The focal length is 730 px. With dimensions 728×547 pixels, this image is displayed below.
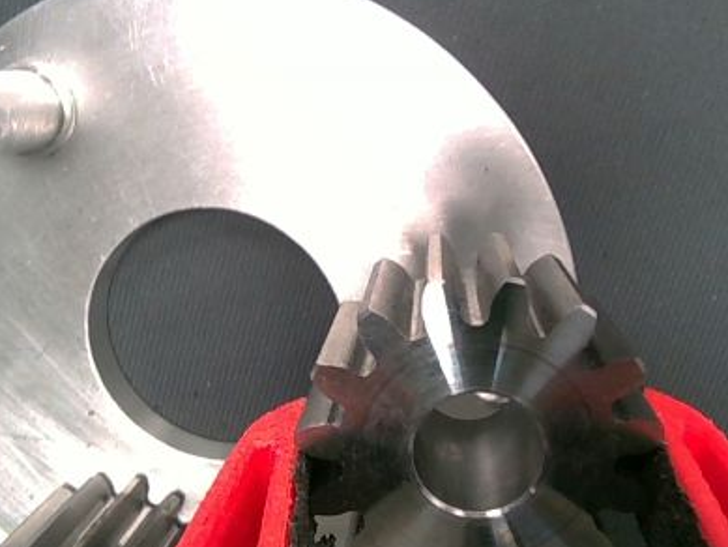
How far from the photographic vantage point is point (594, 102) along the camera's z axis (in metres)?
0.128

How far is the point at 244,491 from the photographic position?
0.083m

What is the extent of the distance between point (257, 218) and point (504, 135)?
49 millimetres

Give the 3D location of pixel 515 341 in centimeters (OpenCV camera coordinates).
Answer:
(1.7, 0.8, 8.0)

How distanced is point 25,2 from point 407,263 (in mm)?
88

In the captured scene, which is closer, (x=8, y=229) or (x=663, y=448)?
(x=663, y=448)

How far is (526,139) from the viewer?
13.1cm

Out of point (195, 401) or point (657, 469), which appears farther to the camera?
point (195, 401)

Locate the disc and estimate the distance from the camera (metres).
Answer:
(178, 154), 0.134 metres

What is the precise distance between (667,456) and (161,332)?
10.4cm

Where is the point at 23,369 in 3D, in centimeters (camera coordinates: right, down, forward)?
(-6.9, 1.9, 15.1)

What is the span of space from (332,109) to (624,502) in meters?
0.080

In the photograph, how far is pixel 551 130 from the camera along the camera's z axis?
13.0 centimetres

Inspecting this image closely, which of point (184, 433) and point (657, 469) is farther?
point (184, 433)

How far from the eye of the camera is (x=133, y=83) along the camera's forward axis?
132 millimetres

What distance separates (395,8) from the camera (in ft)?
0.423

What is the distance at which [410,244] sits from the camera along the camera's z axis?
13.2 cm

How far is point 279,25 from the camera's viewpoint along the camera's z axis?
126mm
